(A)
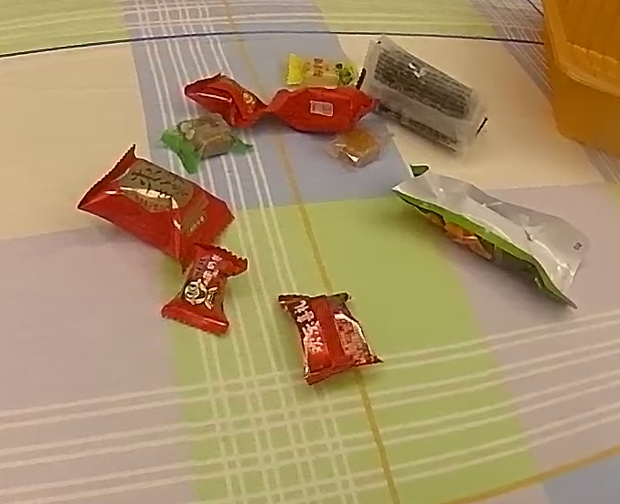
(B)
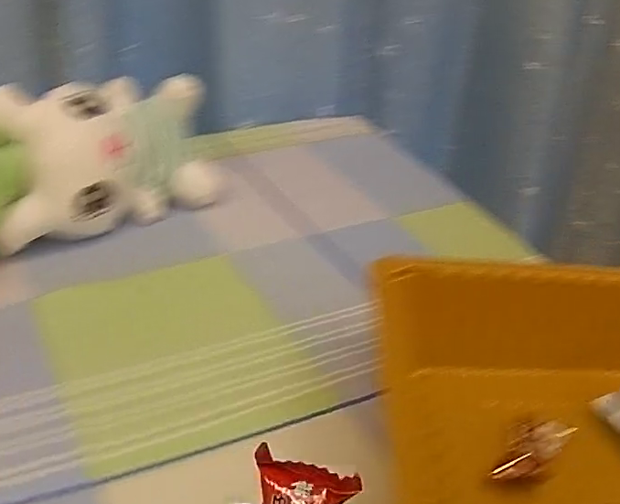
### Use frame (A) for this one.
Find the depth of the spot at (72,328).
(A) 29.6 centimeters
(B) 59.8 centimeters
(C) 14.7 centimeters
(A) 29.6 centimeters

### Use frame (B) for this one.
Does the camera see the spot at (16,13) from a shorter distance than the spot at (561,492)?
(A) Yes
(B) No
(B) No

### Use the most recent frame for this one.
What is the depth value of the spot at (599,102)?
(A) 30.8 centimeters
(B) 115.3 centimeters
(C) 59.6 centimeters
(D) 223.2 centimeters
(B) 115.3 centimeters

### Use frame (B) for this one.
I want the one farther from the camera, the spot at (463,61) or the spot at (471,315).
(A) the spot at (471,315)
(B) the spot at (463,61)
(B) the spot at (463,61)

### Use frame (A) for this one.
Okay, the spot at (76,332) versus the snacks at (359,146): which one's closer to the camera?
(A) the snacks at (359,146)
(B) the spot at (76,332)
(B) the spot at (76,332)

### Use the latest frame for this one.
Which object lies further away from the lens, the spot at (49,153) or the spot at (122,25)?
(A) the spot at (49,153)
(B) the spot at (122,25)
(B) the spot at (122,25)

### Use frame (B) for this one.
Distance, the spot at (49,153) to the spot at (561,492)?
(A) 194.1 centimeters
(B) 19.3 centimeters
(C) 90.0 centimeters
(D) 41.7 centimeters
(D) 41.7 centimeters

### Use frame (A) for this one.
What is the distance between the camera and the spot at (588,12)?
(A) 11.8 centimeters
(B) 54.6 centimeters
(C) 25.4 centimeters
(B) 54.6 centimeters

